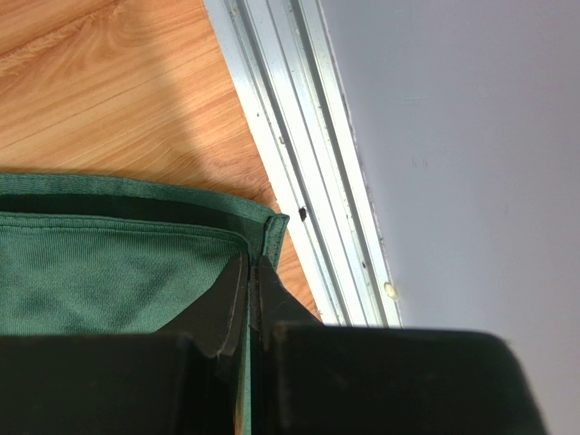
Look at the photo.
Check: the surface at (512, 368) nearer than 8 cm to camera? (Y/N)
Y

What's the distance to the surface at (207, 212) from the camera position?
Approx. 15.9 cm

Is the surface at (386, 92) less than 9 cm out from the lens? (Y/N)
N

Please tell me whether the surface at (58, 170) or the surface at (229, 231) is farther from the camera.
The surface at (229, 231)

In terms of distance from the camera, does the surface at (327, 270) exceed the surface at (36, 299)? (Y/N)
Y

